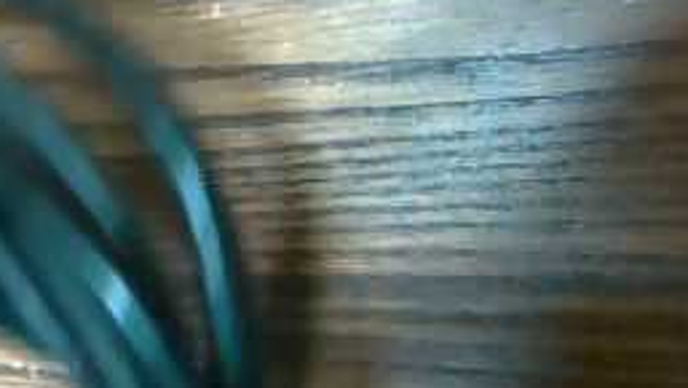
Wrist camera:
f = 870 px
Estimate, in the real 3D scene, the distance from the point at x=437, y=100 to the point at x=6, y=22.
Answer:
About 56 millimetres
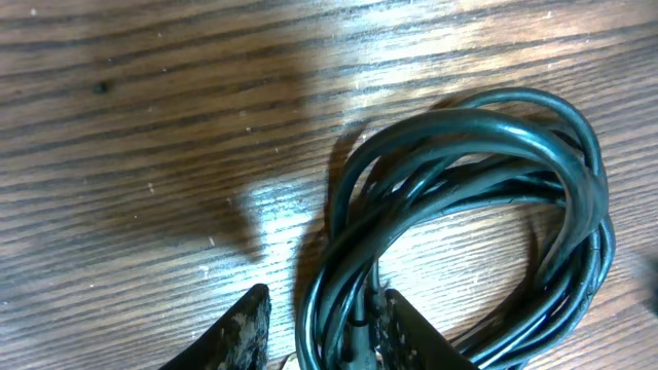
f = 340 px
Estimate, in the real 3D scene, the distance from the point at x=457, y=267 to the point at x=34, y=182.
Answer:
About 131 millimetres
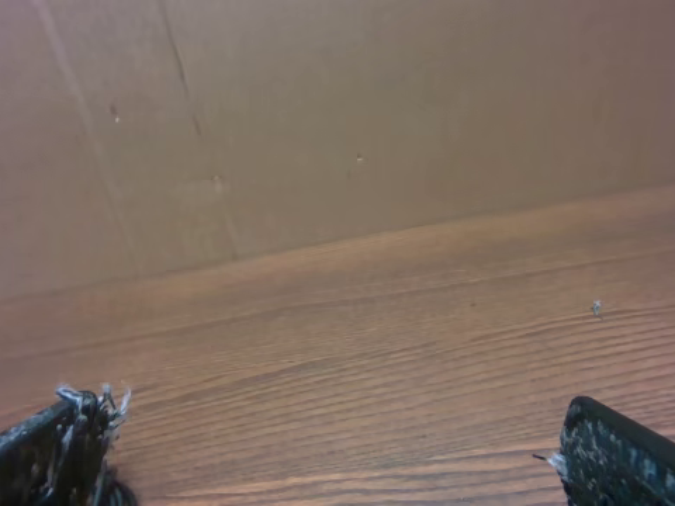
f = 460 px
Estimate, in the real 3D scene, the distance from the point at x=405, y=404 to the point at x=34, y=66.
Answer:
About 573 millimetres
